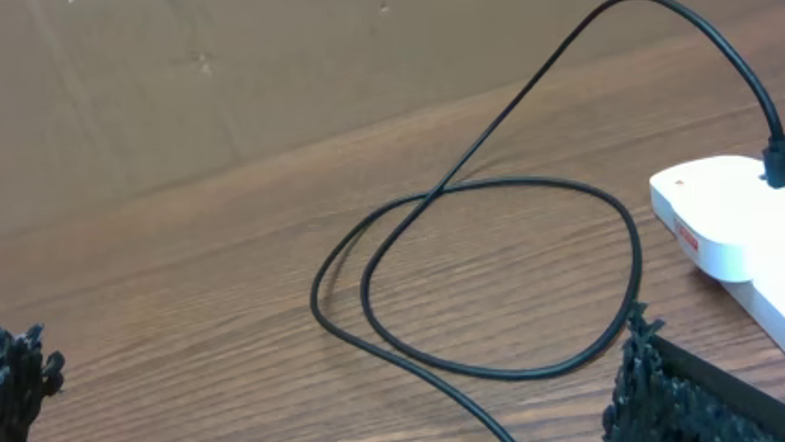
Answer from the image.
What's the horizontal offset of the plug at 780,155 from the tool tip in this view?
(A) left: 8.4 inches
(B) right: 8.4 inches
B

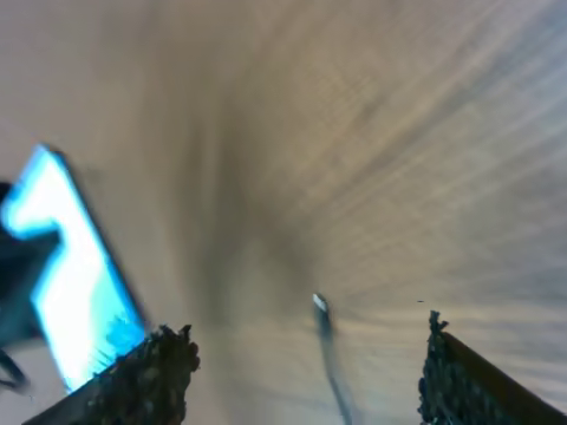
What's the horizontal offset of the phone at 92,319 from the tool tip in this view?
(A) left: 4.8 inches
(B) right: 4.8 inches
A

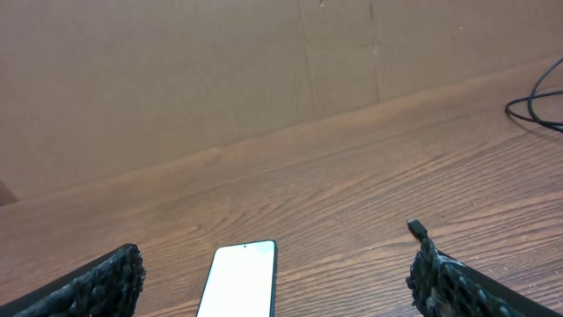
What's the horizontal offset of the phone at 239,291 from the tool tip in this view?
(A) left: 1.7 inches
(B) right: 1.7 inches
A

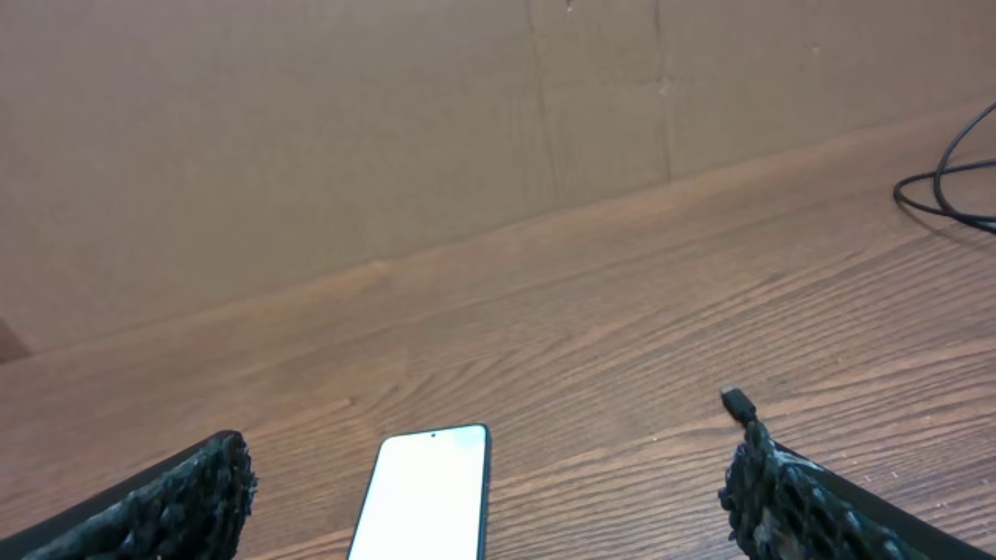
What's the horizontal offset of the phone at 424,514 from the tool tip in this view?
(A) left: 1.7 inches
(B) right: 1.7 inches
A

